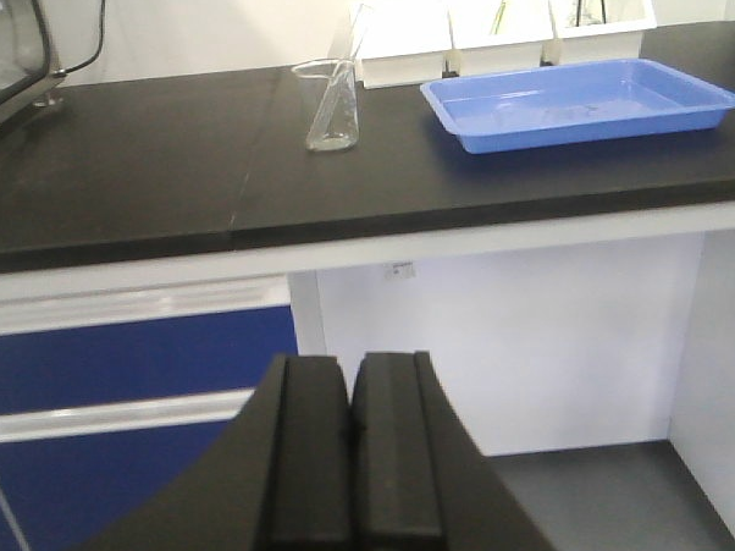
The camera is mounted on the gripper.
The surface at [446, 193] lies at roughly 59 cm from the camera.
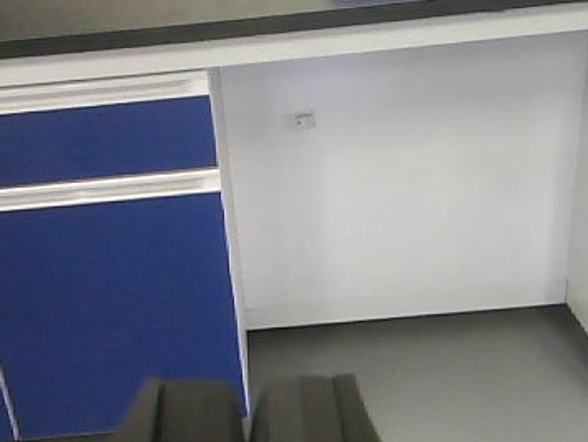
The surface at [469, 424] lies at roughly 144 cm from the camera.
